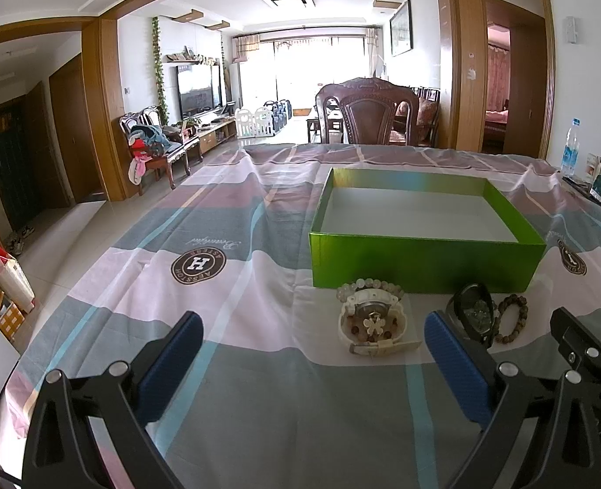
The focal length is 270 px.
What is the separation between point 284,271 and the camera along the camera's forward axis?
13.15 inches

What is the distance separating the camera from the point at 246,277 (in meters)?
0.33

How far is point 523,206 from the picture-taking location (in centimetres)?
43.2

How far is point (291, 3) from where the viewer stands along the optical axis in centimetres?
311.9

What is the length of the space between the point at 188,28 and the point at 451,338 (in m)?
5.23

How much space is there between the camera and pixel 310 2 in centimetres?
311.3

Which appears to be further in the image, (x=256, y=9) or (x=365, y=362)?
(x=256, y=9)

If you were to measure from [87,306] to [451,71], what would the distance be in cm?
264.4

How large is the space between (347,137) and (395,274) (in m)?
0.96

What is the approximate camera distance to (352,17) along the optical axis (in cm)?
385.3

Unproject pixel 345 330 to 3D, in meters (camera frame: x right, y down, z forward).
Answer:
(0.041, 0.081, 0.243)

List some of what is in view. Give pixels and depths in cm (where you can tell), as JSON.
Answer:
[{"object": "pale bead bracelet", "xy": [370, 283]}, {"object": "cream-white watch", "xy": [372, 326], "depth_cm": 24.1}, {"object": "carved wooden chair", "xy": [367, 111], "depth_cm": 103.0}, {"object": "striped tablecloth", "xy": [243, 431], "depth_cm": 17.2}]

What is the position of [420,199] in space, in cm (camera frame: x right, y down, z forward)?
(20.2, -7.6, 41.9)

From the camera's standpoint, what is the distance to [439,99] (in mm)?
2116

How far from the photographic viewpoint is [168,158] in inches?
105.48

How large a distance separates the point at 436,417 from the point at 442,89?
273.0cm

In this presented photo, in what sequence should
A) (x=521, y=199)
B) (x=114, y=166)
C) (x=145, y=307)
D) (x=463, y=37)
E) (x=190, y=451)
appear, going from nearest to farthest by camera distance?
(x=190, y=451)
(x=145, y=307)
(x=521, y=199)
(x=463, y=37)
(x=114, y=166)

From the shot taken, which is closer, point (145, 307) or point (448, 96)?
point (145, 307)
